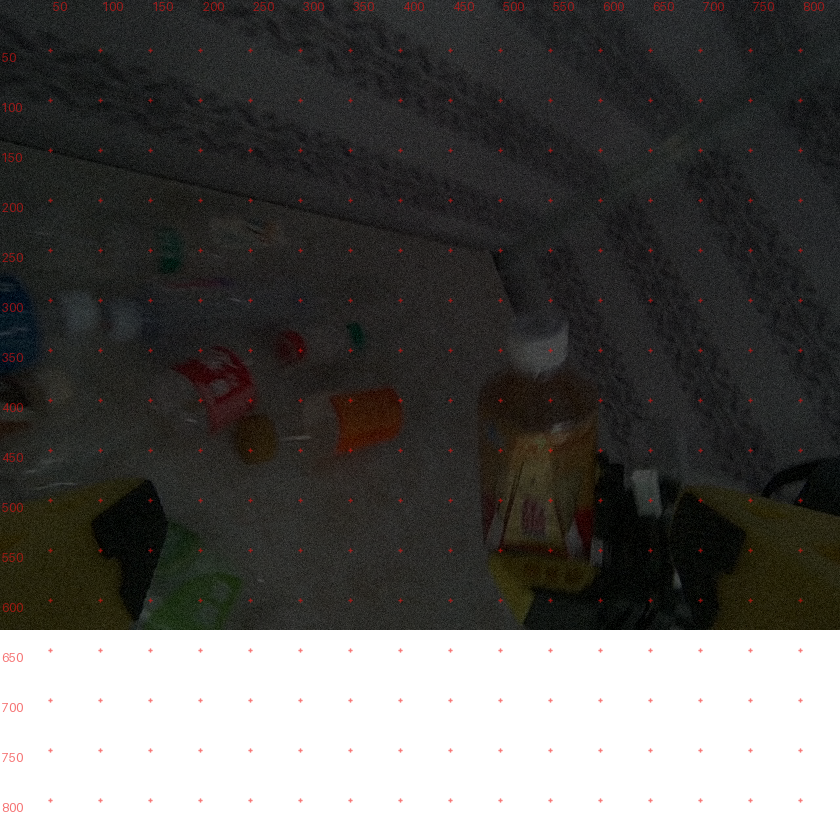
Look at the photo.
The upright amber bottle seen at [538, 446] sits 18.4 cm from the gripper's fingertips.
